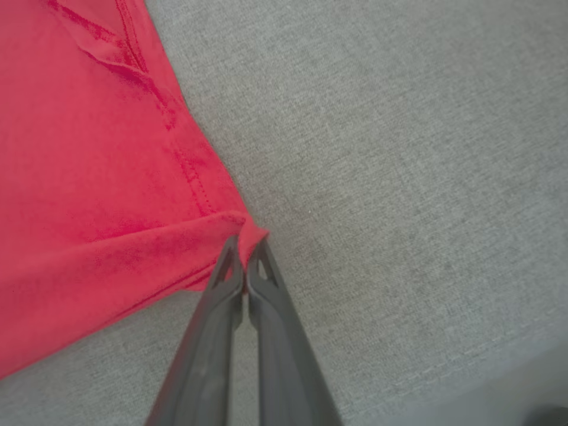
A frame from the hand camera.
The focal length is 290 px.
Q: What's the distance to the jersey at (138, 168) from the camera position?
A: ~13.8 centimetres
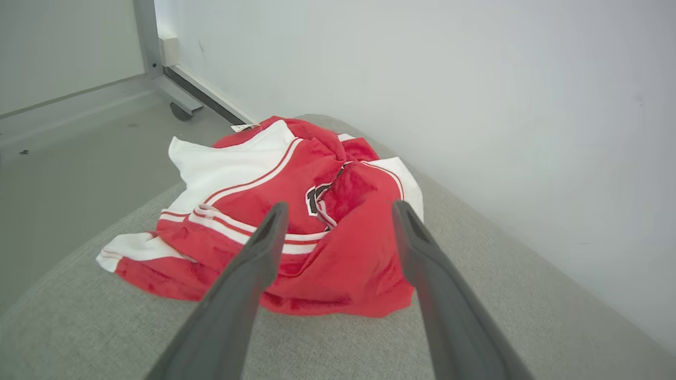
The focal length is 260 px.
Q: What's the distance to the crumpled red-and-white jersey at (295, 174) from the camera position?
A: ~24.2 centimetres
